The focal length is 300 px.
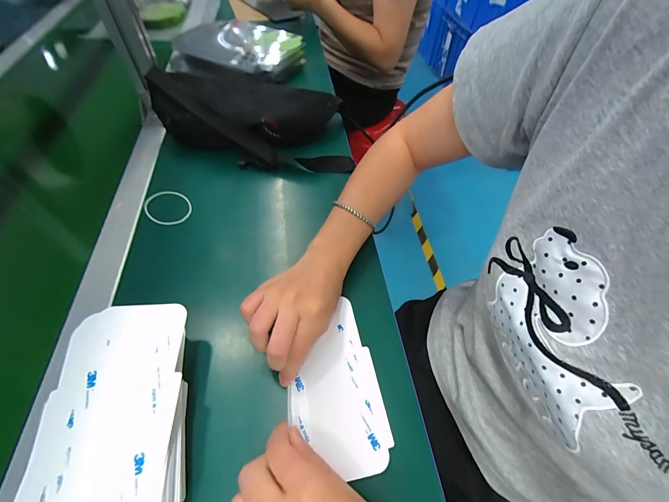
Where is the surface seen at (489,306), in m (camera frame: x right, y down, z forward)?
(0.146, 0.052, 0.285)

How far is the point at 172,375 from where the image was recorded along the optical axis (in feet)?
0.785

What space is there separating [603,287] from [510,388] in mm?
164

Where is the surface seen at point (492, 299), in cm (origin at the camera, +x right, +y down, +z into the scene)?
(14.4, 4.4, 27.6)

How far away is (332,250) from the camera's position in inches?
12.61

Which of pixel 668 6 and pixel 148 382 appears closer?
pixel 668 6

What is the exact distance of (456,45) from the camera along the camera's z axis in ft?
5.761

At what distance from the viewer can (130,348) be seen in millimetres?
248

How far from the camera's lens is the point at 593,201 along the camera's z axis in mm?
190

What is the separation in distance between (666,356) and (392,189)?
28.4 cm

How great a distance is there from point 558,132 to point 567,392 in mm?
178

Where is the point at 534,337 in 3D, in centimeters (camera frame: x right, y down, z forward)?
(15.0, 6.5, 22.7)

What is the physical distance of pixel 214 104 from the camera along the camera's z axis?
1.443 feet

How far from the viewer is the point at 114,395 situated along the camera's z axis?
0.227m

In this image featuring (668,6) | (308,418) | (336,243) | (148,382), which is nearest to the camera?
(668,6)

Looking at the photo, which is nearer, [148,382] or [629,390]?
[629,390]

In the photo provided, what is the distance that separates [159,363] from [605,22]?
1.236 ft

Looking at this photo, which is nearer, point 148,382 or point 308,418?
point 148,382

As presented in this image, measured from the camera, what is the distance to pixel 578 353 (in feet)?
0.659

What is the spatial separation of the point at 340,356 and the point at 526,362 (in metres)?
0.159

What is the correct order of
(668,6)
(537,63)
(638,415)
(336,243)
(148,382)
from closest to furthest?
(668,6) < (638,415) < (537,63) < (148,382) < (336,243)

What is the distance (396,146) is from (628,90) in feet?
0.770

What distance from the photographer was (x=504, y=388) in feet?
1.025
